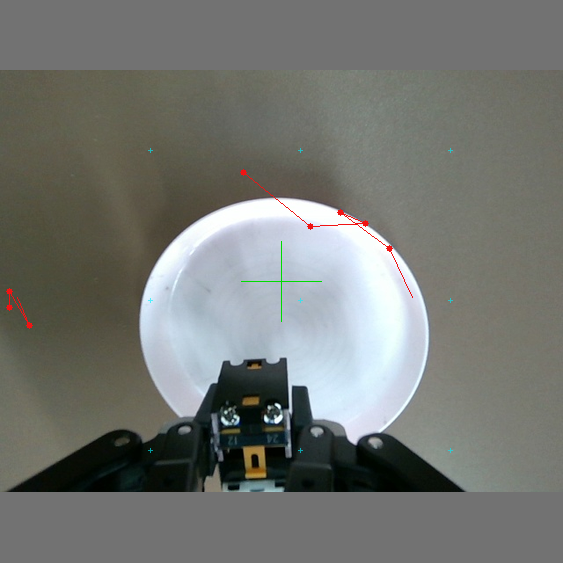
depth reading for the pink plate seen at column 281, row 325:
22.8cm
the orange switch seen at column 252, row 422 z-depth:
11.8cm
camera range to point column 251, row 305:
22.5cm
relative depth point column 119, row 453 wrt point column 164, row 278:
-11.4cm
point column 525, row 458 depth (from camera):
24.4cm
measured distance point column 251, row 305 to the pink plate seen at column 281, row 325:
2.5cm
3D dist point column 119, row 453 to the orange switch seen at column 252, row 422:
4.2cm
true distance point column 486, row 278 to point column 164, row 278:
20.1cm
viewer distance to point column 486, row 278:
20.8cm
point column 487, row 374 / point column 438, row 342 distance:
4.2cm
